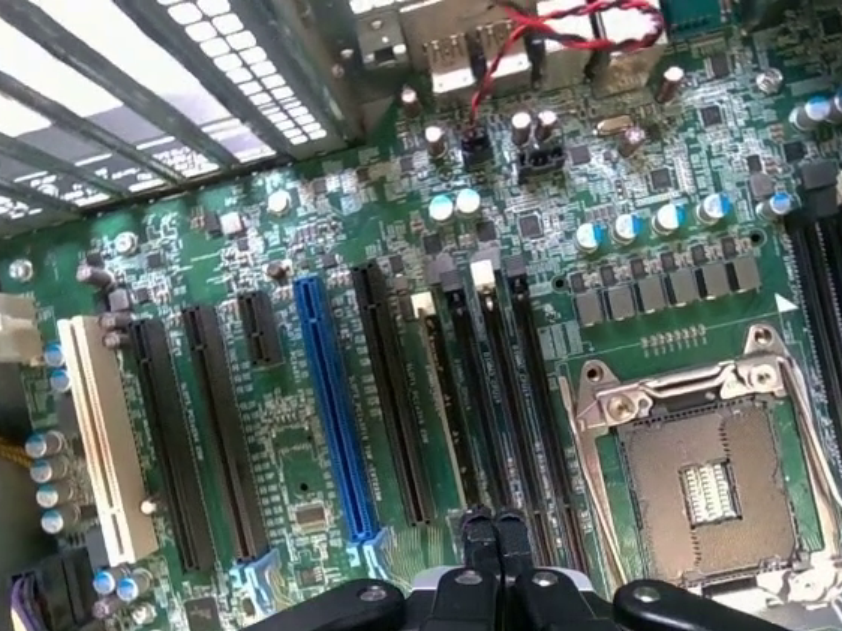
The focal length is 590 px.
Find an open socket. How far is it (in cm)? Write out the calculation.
Position in the image: (712, 480)
Endpoints: (595, 509), (825, 451)
Size in pixels = √((825 − 595)² + (509 − 451)²) = 237 px
True size ≈ 7.5 cm
Depth = focal length × true size / size in pixels = 590 × 7.5 / 237 = 18.7 cm
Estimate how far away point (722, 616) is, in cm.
9.6
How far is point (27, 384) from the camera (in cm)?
21.5
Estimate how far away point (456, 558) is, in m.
0.203
